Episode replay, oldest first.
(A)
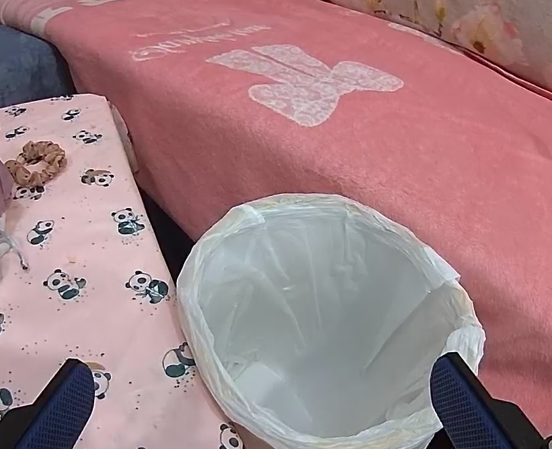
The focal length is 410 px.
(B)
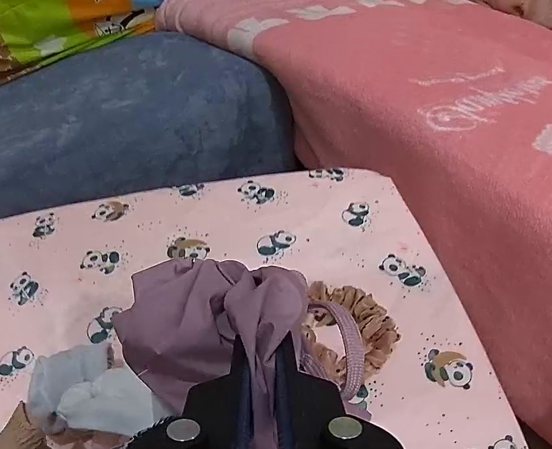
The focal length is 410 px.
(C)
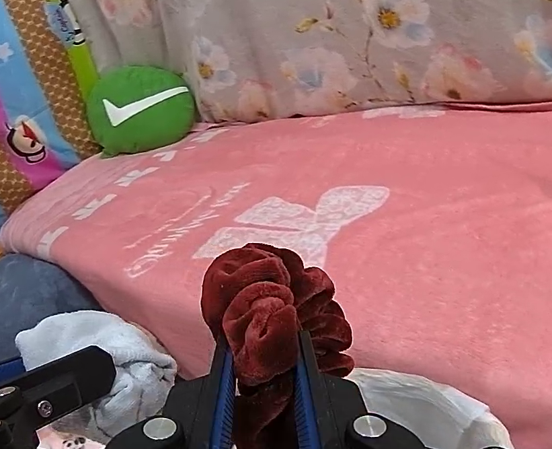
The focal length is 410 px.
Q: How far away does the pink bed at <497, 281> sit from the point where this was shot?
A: Its depth is about 391 mm.
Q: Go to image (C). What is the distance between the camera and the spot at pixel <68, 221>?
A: Close to 890 mm.
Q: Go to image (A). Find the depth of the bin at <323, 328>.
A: 488 mm or so.
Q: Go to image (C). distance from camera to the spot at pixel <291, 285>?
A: Depth: 140 mm.
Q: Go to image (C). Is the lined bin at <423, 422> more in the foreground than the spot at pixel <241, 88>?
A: yep
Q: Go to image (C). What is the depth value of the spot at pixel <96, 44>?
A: Somewhere near 1195 mm.
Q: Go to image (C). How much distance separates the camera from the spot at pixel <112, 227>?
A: Around 778 mm.
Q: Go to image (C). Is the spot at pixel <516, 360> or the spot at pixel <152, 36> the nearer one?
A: the spot at pixel <516, 360>
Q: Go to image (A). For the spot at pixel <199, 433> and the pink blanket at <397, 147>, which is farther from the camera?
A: Looks like the pink blanket at <397, 147>.
